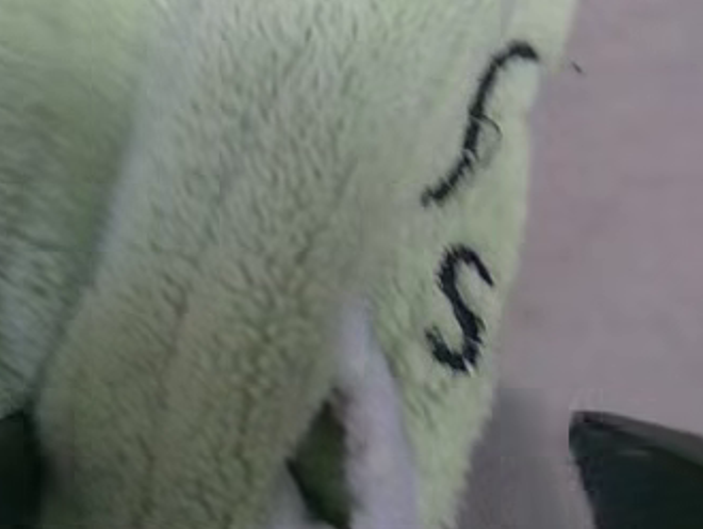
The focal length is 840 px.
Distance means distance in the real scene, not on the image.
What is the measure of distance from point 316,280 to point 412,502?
2.5 centimetres

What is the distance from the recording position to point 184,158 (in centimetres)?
8.2

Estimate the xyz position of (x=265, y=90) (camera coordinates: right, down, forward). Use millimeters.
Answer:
(-8, -16, 81)

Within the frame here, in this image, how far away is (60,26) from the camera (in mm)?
96

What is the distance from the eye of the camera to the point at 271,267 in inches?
3.16

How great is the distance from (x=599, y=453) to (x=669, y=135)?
0.277 feet

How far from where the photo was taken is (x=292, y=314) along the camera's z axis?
80mm

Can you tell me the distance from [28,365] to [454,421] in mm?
48

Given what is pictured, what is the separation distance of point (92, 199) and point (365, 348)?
34 mm

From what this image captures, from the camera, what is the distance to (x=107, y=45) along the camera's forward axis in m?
0.095

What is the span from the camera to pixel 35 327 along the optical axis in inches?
3.42

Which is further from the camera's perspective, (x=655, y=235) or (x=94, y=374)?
(x=655, y=235)

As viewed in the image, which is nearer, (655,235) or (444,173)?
(444,173)

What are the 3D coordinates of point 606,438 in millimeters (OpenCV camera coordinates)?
(28, 20, 97)

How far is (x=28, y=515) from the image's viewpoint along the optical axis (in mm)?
80

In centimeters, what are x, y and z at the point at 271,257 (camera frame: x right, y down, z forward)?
(-0.8, -0.1, 8.0)

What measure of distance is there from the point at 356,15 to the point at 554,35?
45 millimetres

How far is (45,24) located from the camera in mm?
95

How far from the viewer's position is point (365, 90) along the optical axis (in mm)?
83

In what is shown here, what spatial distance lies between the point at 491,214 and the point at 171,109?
42 millimetres
